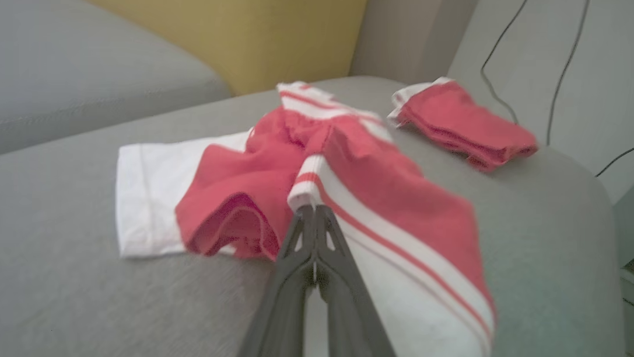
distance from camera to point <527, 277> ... 23.0 cm
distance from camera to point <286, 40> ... 51.8 cm
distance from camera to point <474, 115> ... 36.2 cm
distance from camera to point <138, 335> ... 14.1 cm
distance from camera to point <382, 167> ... 14.5 cm
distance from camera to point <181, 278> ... 16.8 cm
